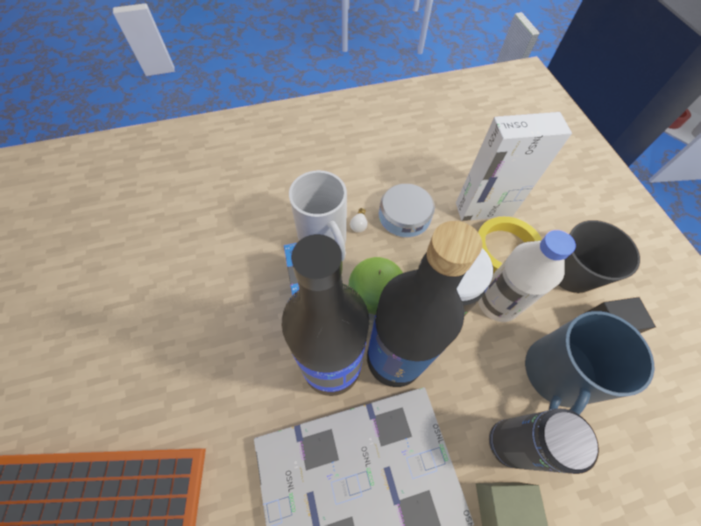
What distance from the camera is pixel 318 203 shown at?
21.56 inches

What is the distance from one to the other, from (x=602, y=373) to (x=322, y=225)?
1.319ft

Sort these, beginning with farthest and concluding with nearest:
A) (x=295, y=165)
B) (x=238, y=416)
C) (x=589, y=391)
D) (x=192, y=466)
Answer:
(x=295, y=165) → (x=238, y=416) → (x=192, y=466) → (x=589, y=391)

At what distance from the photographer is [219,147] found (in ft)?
2.148

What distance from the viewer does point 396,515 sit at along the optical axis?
1.276 feet

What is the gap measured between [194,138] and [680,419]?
84.3 cm

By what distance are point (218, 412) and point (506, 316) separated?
0.394 meters

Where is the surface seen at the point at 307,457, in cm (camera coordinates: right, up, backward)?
(-4.9, -22.0, -41.3)

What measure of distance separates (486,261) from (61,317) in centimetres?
56.3

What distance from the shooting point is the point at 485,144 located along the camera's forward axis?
1.571ft

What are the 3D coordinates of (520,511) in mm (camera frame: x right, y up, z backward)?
(171, -250, -365)

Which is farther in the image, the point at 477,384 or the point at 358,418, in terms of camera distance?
the point at 477,384

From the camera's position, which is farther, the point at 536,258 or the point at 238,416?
the point at 238,416

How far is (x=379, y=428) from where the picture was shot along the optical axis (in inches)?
16.85

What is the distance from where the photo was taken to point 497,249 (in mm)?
565

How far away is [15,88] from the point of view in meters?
1.664

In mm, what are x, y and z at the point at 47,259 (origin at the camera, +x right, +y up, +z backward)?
(-454, 6, -545)

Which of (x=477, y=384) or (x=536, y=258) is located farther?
(x=477, y=384)

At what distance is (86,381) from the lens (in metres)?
0.465

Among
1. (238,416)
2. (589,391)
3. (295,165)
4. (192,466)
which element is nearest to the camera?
(589,391)

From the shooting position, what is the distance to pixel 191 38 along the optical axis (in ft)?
6.111

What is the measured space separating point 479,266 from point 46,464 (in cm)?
52.6

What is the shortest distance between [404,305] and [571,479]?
0.337 meters
